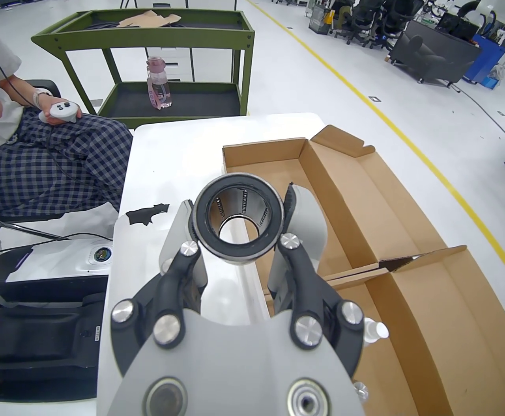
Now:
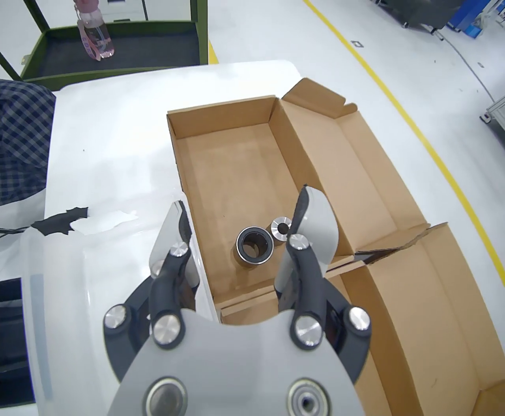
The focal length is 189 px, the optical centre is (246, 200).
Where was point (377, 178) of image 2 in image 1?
[396, 207]
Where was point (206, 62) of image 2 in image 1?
[244, 114]
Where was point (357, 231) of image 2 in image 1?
[379, 245]
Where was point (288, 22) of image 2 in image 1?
[311, 82]
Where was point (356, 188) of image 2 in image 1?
[377, 212]
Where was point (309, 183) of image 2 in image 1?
[335, 205]
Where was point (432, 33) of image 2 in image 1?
[449, 86]
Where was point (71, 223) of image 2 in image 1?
[152, 217]
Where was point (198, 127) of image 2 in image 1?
[243, 159]
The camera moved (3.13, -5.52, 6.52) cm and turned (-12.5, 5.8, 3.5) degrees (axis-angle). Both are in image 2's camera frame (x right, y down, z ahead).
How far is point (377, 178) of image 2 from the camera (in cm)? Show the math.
Same point in image 1: (396, 207)
Lens distortion: too large to triangulate
Depth ≈ 40.3 cm
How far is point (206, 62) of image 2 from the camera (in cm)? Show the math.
Same point in image 1: (244, 114)
Lens distortion: too large to triangulate
Depth ≈ 66.0 cm
